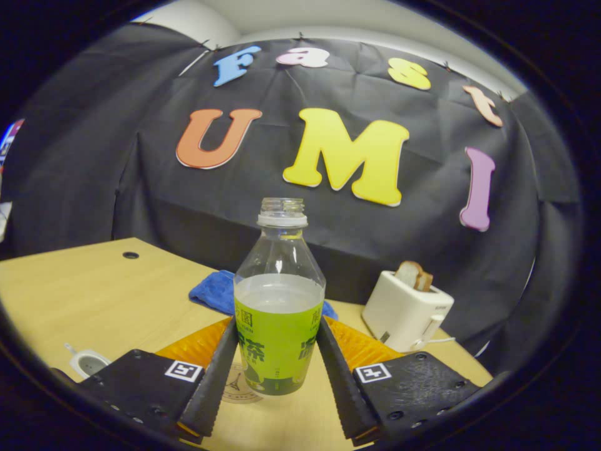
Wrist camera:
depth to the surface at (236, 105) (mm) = 661
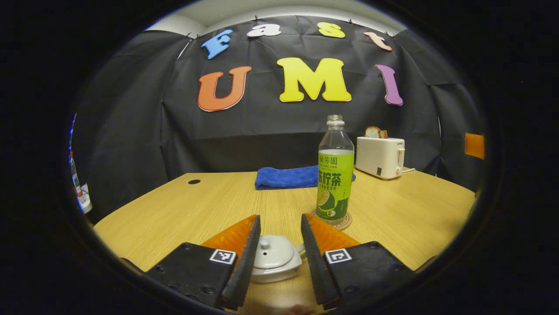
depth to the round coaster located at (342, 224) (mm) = 205
